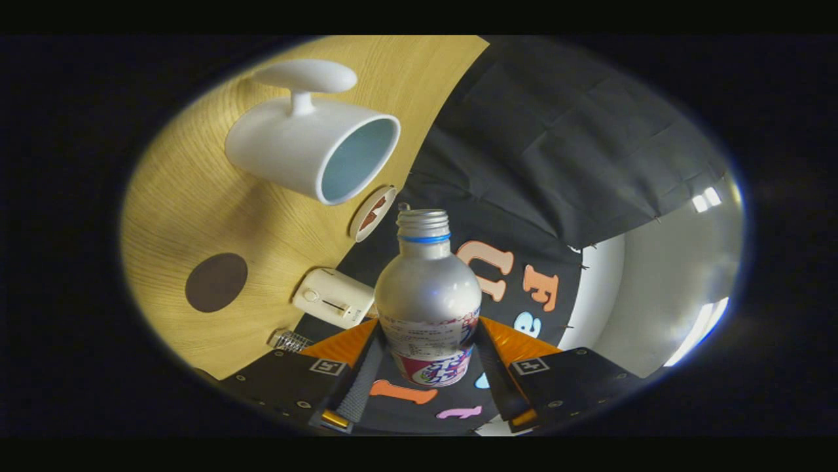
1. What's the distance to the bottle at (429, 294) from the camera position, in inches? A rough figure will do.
4
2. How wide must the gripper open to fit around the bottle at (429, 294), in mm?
60
